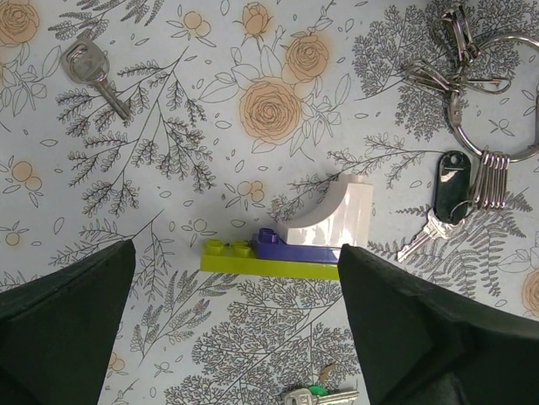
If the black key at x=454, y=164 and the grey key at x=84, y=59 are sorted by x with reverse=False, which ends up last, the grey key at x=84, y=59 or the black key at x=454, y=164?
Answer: the black key
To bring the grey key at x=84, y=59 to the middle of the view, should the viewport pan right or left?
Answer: left
